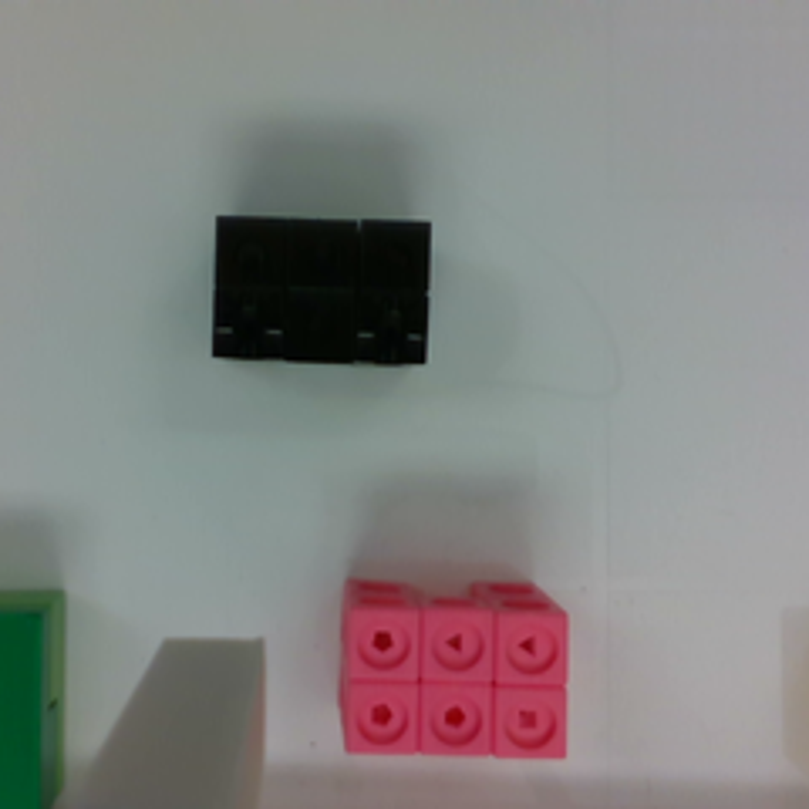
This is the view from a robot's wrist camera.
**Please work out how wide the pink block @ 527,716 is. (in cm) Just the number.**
1.9

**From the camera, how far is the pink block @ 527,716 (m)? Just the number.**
0.284

